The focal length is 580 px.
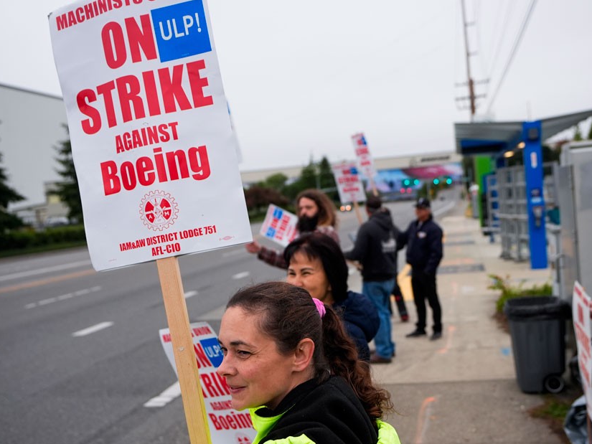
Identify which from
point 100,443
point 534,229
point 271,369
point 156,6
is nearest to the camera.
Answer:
point 271,369

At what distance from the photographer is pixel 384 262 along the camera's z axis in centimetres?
673

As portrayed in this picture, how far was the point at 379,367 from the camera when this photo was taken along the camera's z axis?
21.4 feet

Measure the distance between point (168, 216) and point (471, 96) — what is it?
39745mm

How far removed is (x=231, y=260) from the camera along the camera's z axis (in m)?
20.5

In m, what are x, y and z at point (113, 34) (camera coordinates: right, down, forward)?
(-0.63, -0.65, 2.09)

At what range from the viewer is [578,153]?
5.30m

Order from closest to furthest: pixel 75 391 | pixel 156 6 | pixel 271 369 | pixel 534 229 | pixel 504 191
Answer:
pixel 271 369
pixel 156 6
pixel 75 391
pixel 534 229
pixel 504 191

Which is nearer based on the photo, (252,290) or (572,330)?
(252,290)

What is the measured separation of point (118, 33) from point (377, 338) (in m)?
5.22

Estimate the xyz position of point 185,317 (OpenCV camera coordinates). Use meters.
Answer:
(-0.37, 0.32, 1.96)

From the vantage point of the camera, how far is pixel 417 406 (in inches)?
206

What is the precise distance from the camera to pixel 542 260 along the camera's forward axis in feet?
38.9

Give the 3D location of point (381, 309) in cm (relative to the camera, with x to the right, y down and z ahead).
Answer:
(101, 103, 676)

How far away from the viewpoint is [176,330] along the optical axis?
195 centimetres

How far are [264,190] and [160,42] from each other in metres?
68.1

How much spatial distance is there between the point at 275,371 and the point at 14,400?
5882 mm

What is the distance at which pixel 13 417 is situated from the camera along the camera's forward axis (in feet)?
19.5

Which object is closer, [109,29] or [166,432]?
[109,29]

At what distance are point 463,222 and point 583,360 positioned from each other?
30.7 m

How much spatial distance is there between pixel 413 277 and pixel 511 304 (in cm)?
243

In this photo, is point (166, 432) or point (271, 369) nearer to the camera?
point (271, 369)

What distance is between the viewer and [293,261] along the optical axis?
3.25 m
